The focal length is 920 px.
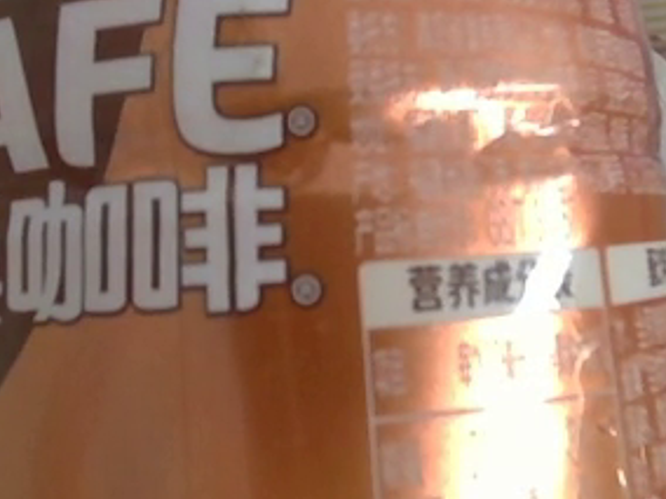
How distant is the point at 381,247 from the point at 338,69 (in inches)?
0.45

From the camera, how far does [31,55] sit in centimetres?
6.0

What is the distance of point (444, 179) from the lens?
57 millimetres

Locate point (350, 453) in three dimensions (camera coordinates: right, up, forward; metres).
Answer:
(0.001, -0.012, 0.053)

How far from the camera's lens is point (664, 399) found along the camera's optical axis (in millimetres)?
63

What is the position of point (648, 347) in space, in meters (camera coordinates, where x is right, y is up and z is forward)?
(0.022, -0.007, 0.063)

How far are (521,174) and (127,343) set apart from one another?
27 millimetres

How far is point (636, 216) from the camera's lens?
65mm

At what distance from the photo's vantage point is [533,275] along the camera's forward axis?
0.06 metres

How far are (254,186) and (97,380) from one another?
0.01 meters

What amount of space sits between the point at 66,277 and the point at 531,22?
3.5 cm

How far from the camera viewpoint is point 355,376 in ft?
0.18

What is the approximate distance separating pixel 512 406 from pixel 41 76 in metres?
0.04

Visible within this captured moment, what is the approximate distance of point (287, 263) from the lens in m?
0.06

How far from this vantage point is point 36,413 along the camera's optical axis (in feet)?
0.19

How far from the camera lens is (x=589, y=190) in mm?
62

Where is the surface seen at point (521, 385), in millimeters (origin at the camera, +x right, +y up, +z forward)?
(11, -8, 56)

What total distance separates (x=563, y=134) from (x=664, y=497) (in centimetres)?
2.5
